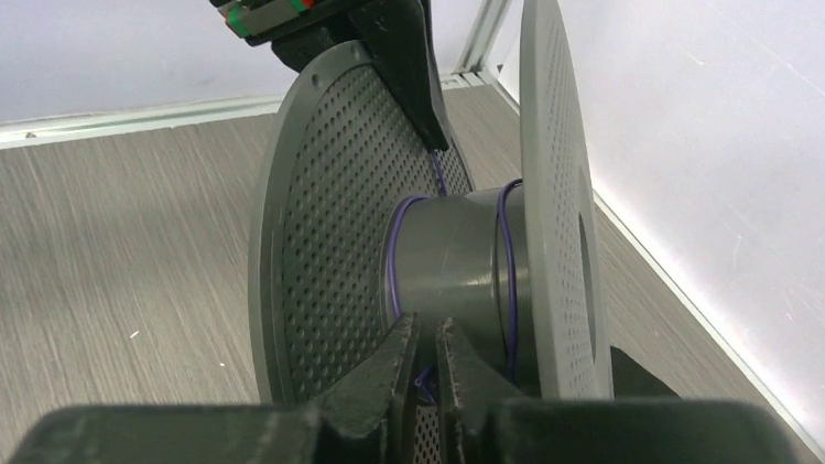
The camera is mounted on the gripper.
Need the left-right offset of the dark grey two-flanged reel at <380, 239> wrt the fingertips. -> left by 1.4 centimeters
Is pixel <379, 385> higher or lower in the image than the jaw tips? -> lower
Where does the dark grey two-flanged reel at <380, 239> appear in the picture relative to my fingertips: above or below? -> above
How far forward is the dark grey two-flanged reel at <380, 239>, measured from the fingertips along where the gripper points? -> 2.3 centimeters
